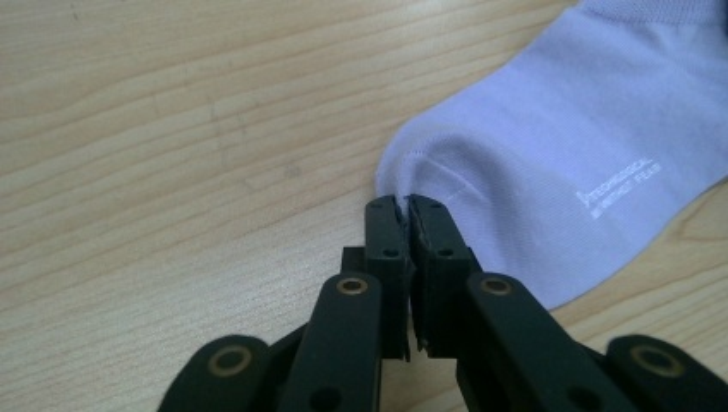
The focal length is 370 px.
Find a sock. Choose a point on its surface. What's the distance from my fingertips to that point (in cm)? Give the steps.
Where the fingertips would meet: pixel (395, 230), depth ≈ 11.4 cm
Sock: pixel (565, 155), depth ≈ 11.9 cm
Ahead = object depth - fingertip depth = 11.9 - 11.4 = 0.5 cm
Right of the fingertips ≈ 5.5 cm
Down from the fingertips ≈ -2.4 cm
Distance = √(ahead² + right² + down²) = √(0.5² + 5.5² + (-2.4)²) = 6.0 cm
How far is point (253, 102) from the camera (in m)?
0.137
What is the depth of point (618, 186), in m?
0.115
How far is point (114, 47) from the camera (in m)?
0.143
